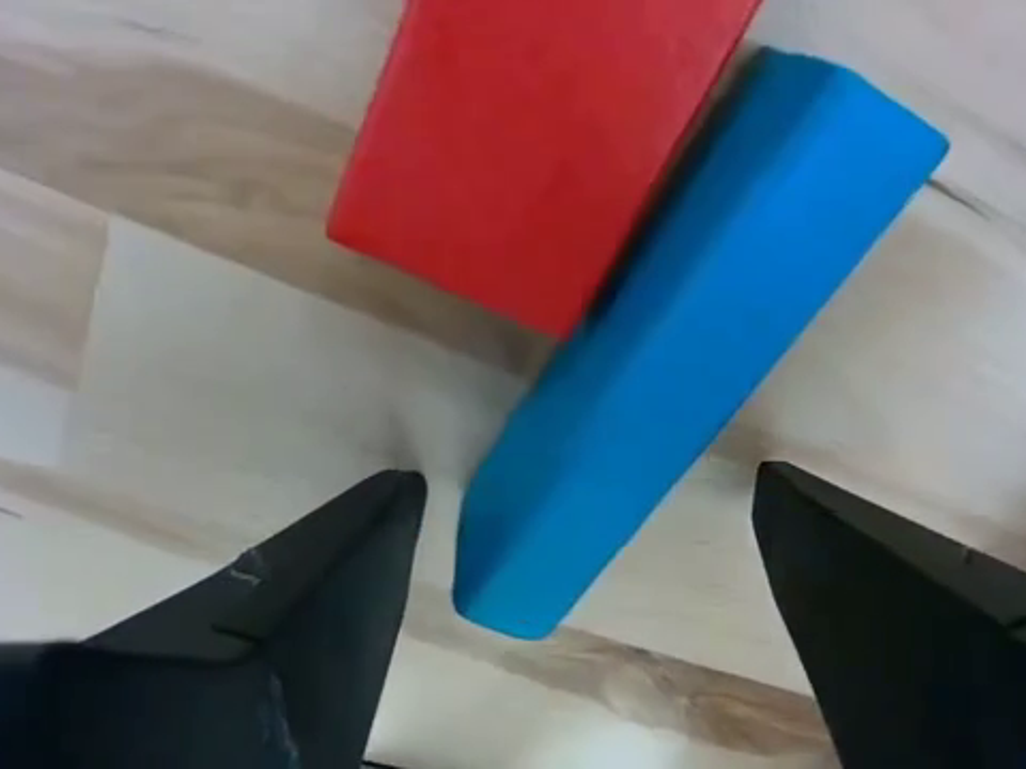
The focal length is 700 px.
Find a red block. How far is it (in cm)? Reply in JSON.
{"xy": [539, 129], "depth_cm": 6.8}
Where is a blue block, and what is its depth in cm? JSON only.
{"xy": [691, 340], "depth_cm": 7.7}
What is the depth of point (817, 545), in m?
0.09
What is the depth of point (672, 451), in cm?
8.4
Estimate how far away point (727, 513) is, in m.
0.12
